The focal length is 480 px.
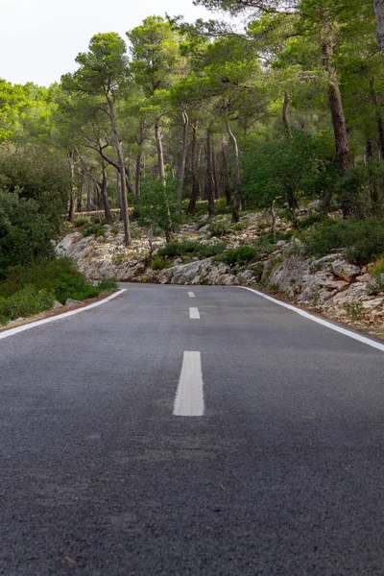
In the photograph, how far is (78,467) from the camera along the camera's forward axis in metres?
2.37

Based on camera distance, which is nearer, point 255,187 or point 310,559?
point 310,559

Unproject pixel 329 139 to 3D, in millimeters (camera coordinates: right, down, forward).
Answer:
(7210, -7762, 24953)

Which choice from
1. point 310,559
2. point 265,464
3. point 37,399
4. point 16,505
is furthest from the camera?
point 37,399

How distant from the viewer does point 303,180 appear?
902 inches

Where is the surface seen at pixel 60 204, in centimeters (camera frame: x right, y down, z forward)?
(-666, -427, 2425)

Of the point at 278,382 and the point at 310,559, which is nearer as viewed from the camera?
the point at 310,559

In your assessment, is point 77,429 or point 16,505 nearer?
point 16,505

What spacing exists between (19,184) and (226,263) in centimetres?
1098

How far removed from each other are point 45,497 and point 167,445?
0.81 metres

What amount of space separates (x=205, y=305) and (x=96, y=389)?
8.18 m

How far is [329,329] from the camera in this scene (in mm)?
7945

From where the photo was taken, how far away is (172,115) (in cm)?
3912

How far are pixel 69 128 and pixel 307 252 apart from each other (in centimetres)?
2970

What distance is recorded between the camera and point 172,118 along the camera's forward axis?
39844mm

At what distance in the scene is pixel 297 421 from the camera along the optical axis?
317 centimetres

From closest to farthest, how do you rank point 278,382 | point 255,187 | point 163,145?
point 278,382 → point 255,187 → point 163,145

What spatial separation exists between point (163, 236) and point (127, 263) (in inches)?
231

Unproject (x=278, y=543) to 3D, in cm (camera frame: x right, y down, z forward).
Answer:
(31, 93, 173)

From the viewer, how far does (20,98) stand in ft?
99.8

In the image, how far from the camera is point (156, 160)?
188 feet

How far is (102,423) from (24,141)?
46.3m

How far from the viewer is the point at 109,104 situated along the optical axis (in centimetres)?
3459
